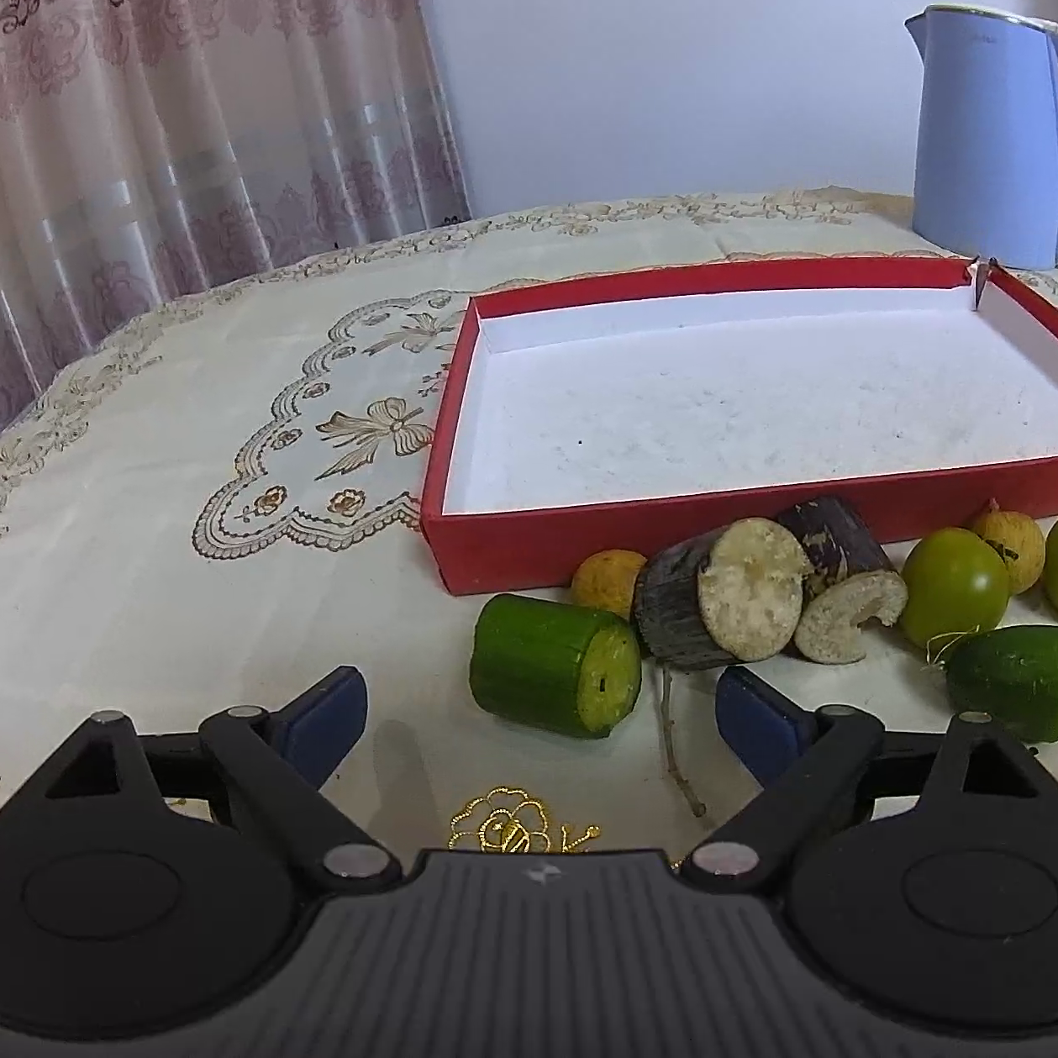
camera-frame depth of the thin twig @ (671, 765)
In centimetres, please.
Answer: The thin twig @ (671, 765) sits about 14.6 centimetres away.
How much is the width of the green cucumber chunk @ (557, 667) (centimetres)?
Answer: I'd put it at 4.3 centimetres.
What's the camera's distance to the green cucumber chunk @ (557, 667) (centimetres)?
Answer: 14.4 centimetres.
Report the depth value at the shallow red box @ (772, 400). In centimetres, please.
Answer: 26.0 centimetres.
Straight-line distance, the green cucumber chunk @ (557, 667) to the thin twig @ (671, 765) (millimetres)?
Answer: Around 39 millimetres.
